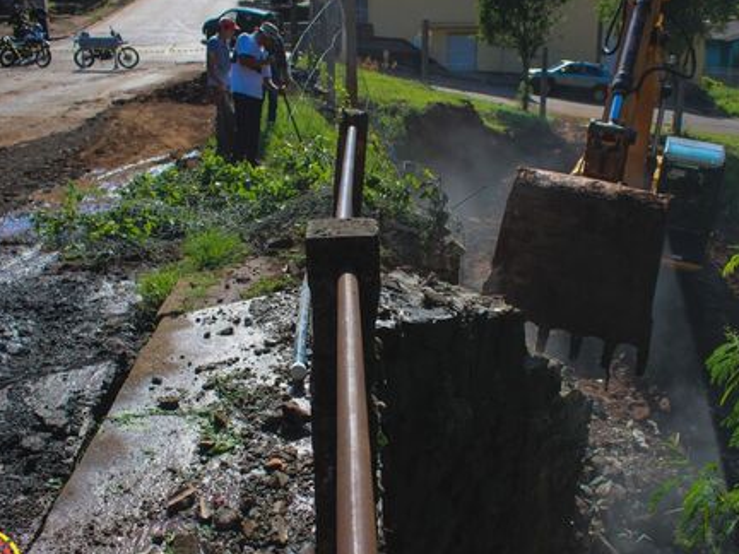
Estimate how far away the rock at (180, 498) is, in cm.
365.2
